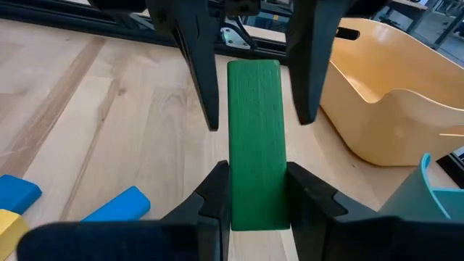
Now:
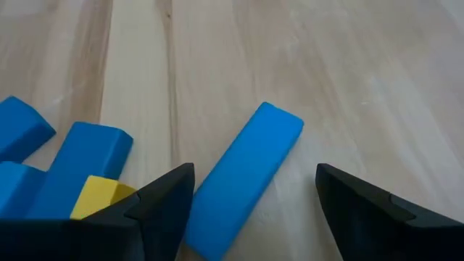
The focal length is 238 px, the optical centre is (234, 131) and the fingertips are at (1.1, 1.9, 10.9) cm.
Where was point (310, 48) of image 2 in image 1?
[179, 160]
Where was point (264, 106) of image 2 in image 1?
[131, 189]
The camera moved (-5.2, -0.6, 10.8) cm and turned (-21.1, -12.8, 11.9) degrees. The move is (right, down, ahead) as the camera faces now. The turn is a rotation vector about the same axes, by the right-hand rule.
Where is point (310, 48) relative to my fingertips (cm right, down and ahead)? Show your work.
Match in image 1: (179, 160)
Lens distortion: small
With the camera's turn undone = (179, 160) rotated by (21.1, 12.8, -11.9) degrees = (231, 77)
Disparity in x = 231 - 310 = -79 px
Pixels from centre = 231 - 234 = -3 px
Depth = (focal length * move right - pixels from centre * move ahead) / disparity = (238 * (-5.2) - (-3) * 10.8) / (-79) = (-1237.6 - (-32.4)) / (-79) = -1205.2 / (-79) = 15.3 cm
Right of the camera = (x - centre x) * depth / focal length = (310 - 234) * 15.3 / 238 = 4.9 cm
Down from the camera = (y - centre y) * depth / focal length = (48 - 131) * 15.3 / 238 = -5.3 cm
Offset = (right, down, depth) - fingertips = (4.9, -5.3, 15.3) - (1.1, 1.9, 10.9) = (3.8, -7.2, 4.4) cm
Between the fingers? no
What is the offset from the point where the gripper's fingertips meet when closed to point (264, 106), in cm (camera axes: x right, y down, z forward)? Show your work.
Match in image 1: (131, 189)
Lens distortion: small
With the camera's turn undone = (131, 189) rotated by (21.1, 12.8, -11.9) degrees = (196, 112)
Disparity in x = 196 - 264 = -68 px
Pixels from centre = 196 - 234 = -38 px
Depth = (focal length * move right - pixels from centre * move ahead) / disparity = (238 * (-5.2) - (-38) * 10.8) / (-68) = (-1237.6 - (-410.4)) / (-68) = -827.2 / (-68) = 12.2 cm
Right of the camera = (x - centre x) * depth / focal length = (264 - 234) * 12.2 / 238 = 1.5 cm
Down from the camera = (y - centre y) * depth / focal length = (106 - 131) * 12.2 / 238 = -1.3 cm
Offset = (right, down, depth) - fingertips = (1.5, -1.3, 12.2) - (1.1, 1.9, 10.9) = (0.4, -3.2, 1.3) cm
Between the fingers? no
